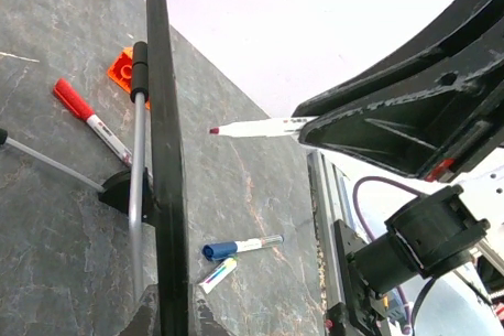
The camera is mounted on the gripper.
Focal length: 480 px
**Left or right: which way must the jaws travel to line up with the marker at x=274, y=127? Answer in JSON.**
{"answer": "right"}

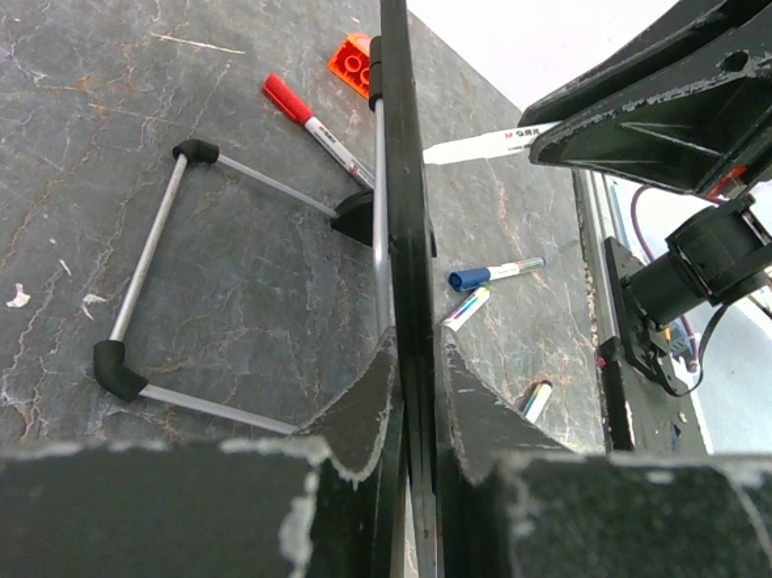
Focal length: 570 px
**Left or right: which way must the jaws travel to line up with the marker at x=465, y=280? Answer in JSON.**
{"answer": "right"}

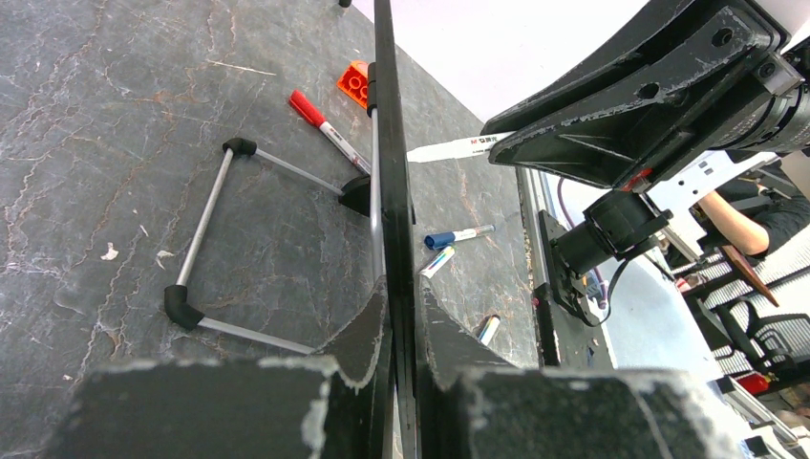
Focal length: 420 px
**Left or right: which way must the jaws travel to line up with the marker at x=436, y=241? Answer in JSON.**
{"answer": "right"}

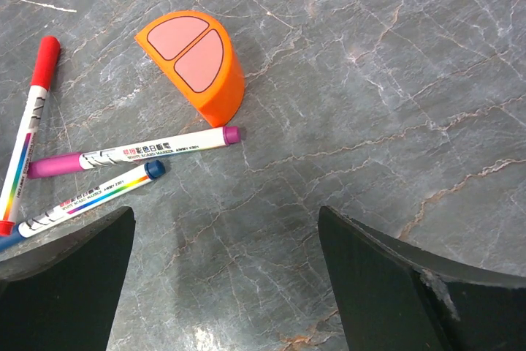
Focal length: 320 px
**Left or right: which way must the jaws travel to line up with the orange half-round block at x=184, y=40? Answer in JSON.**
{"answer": "left"}

